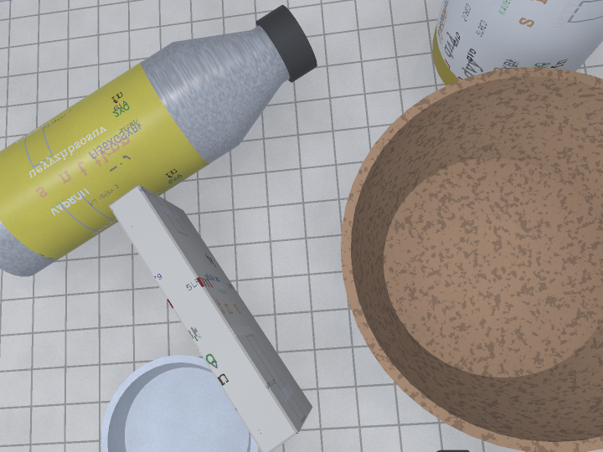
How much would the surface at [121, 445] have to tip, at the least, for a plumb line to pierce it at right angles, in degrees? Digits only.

69

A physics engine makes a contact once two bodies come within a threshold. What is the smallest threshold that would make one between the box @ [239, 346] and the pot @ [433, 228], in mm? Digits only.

37

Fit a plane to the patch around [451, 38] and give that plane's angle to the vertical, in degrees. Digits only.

0

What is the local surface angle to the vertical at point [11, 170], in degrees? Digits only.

82

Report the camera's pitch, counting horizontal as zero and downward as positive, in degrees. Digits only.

78

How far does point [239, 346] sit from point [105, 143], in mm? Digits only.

95

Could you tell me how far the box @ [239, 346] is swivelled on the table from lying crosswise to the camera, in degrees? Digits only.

55

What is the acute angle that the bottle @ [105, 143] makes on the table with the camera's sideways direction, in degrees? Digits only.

32

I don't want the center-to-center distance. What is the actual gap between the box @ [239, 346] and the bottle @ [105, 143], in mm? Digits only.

4

